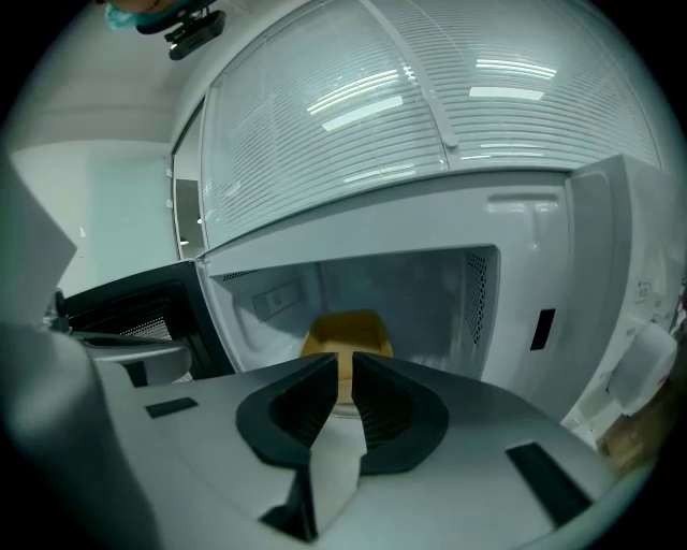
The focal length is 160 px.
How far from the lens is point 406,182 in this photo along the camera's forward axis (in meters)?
0.060

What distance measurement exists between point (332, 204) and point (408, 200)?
0.122 ft

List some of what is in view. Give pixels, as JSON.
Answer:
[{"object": "container", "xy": [346, 335]}]

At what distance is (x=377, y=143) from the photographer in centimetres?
33.2

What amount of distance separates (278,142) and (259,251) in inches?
22.94

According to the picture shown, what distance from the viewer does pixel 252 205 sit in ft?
1.857

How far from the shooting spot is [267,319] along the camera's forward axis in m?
0.290

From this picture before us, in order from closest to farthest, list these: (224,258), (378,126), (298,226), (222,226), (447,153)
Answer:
(298,226), (224,258), (447,153), (378,126), (222,226)

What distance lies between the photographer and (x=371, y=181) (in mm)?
364

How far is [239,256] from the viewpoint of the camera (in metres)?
0.128

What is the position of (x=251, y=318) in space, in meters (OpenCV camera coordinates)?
(-0.155, 0.076, 0.248)

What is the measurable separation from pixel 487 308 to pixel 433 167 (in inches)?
14.28

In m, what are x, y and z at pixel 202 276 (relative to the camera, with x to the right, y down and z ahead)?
(-0.191, 0.004, 0.178)

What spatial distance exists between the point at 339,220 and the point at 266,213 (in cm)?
57.3

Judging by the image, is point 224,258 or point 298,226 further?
point 224,258

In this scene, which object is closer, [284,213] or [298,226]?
[298,226]

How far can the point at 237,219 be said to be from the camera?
2.062 ft

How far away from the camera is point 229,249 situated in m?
0.135
